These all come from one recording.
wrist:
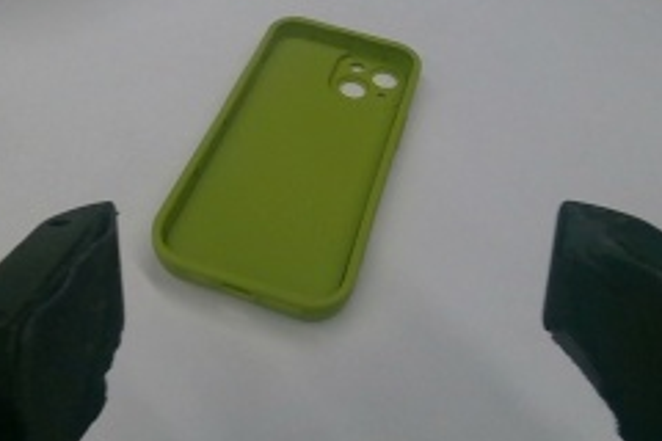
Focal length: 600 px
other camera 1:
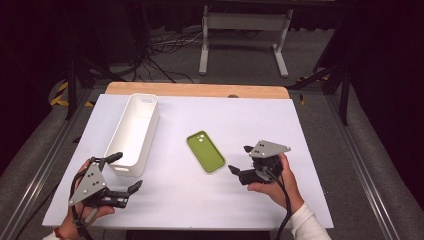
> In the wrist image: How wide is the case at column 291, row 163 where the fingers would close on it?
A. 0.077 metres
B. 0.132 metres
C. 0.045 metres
A
